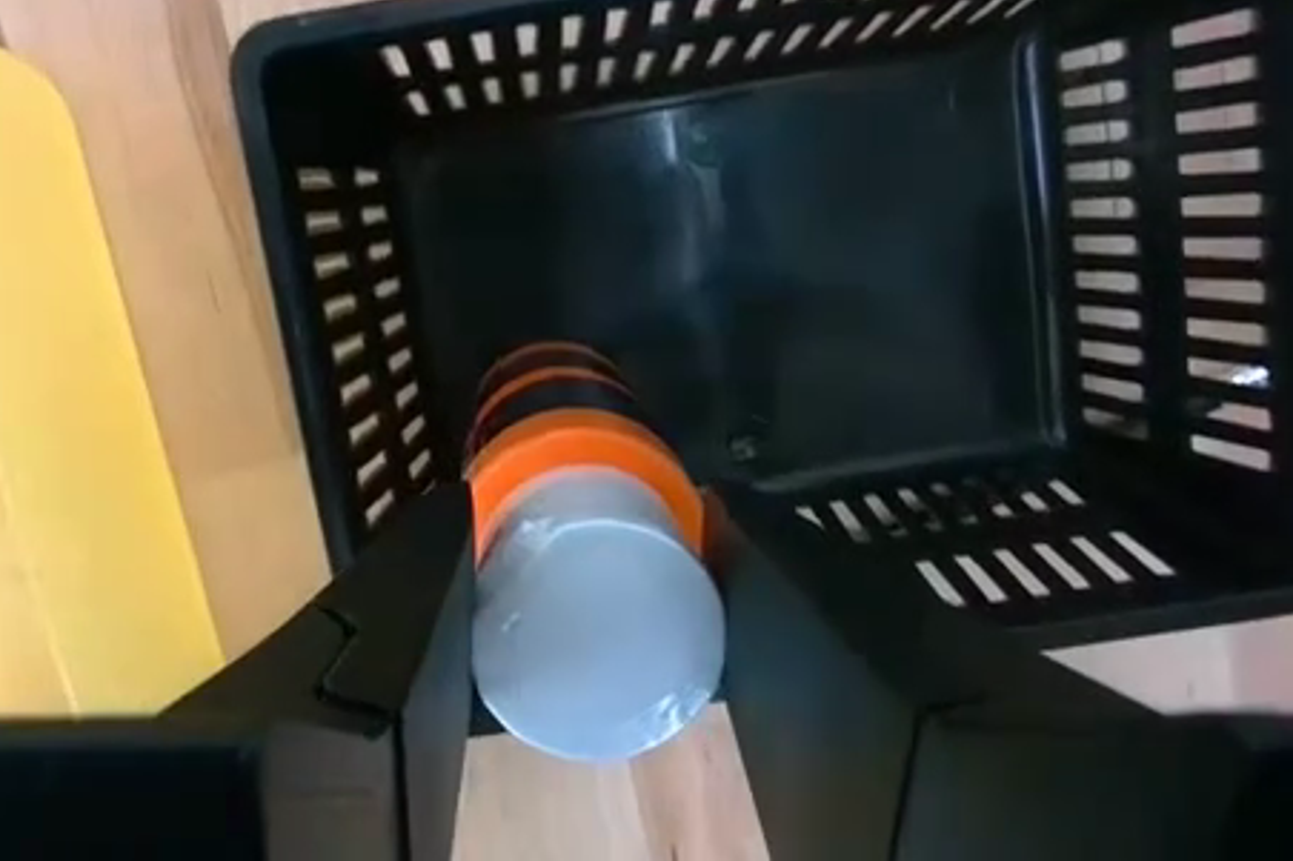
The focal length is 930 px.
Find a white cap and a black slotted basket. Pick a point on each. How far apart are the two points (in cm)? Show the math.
White cap: pixel (599, 607), depth ≈ 9.2 cm
Black slotted basket: pixel (891, 164), depth ≈ 18.2 cm
Difference across the image ≈ 9.1 cm
Depth difference = 18.2 - 9.2 = 9.0 cm
Straight-line distance = √(difference across the image² + depth difference²) = √(9.1² + 9.0²) = 12.8 cm
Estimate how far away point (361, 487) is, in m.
0.147
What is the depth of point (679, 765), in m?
0.206
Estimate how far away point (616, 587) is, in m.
0.093
